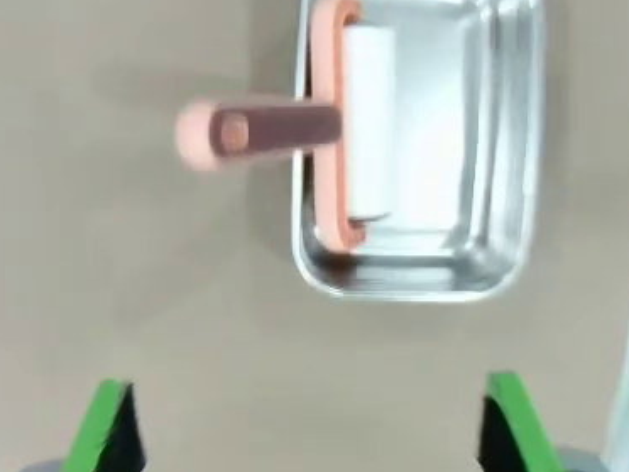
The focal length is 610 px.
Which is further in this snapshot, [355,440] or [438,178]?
[355,440]

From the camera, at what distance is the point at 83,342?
0.383m

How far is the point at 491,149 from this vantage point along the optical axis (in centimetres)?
36.0

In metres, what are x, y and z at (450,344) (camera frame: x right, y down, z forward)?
(0.090, 0.072, 0.395)

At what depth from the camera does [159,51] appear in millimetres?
349

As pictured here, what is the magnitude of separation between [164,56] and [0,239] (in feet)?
0.526

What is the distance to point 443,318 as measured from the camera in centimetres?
39.1

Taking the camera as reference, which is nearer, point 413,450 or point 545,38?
point 545,38

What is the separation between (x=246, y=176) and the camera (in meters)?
0.366

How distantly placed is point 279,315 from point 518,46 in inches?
8.54

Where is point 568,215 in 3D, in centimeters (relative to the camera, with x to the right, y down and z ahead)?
(16.7, -1.3, 38.0)

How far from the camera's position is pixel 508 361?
40.0 centimetres

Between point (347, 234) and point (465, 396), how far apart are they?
0.530 ft

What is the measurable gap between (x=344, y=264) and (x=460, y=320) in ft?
0.314

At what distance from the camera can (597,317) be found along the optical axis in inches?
15.61

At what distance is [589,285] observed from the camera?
0.391 metres

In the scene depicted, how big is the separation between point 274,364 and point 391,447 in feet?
0.340

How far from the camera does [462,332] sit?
15.49 inches

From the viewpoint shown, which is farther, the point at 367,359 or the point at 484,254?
the point at 367,359

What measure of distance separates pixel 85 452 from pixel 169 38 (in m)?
0.290

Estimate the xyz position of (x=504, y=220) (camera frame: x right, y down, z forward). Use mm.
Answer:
(111, -9, 347)
